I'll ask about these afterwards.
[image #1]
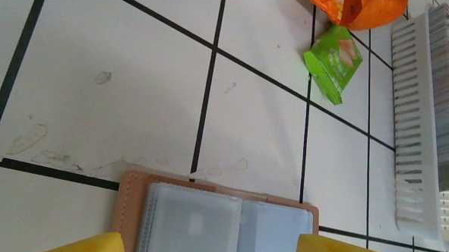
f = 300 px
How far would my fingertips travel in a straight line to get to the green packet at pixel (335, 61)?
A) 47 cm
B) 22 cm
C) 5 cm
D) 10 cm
B
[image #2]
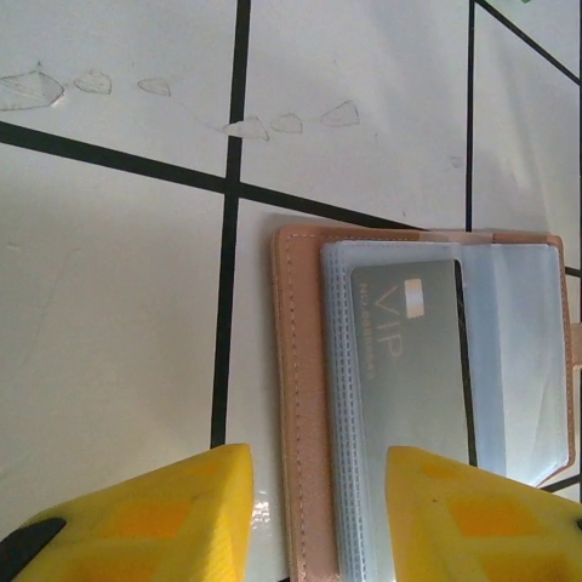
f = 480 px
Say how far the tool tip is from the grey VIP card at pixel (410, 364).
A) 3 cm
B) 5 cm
B
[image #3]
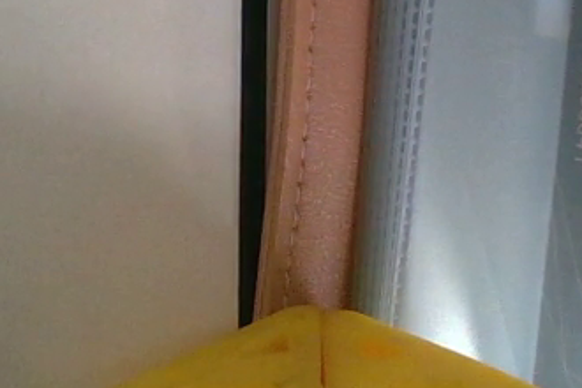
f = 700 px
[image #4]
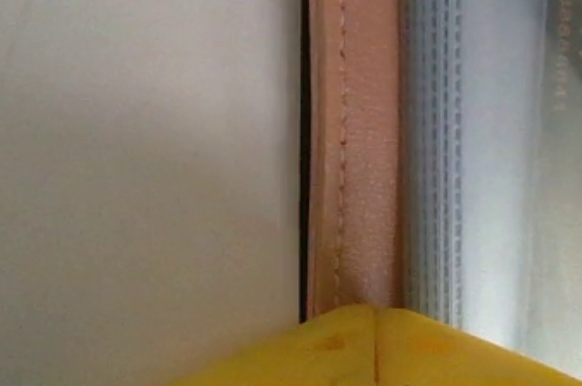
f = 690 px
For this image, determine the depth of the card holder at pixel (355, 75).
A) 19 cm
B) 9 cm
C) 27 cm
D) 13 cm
B
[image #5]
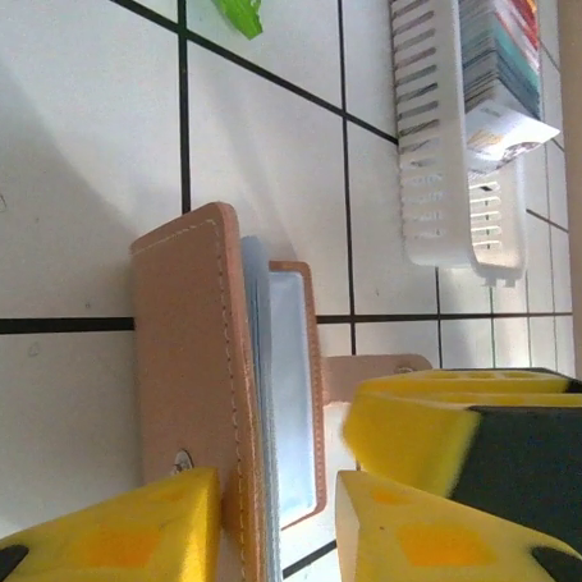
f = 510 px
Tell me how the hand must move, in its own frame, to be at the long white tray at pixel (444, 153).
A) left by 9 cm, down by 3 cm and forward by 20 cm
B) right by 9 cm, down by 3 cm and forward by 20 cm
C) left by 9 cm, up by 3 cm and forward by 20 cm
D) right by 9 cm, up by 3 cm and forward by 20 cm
D
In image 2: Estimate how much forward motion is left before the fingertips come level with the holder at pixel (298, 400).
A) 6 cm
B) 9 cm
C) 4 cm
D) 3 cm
D
